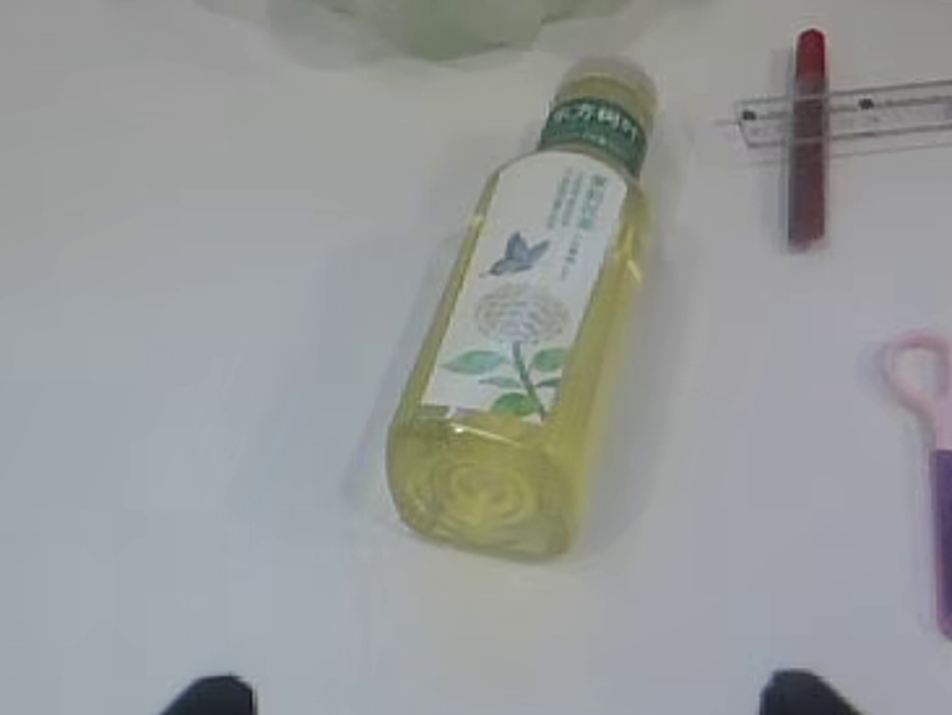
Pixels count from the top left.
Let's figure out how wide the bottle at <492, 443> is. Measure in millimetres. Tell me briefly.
I'd estimate 58 millimeters.
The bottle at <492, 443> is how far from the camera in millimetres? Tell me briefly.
Approximately 368 millimeters.
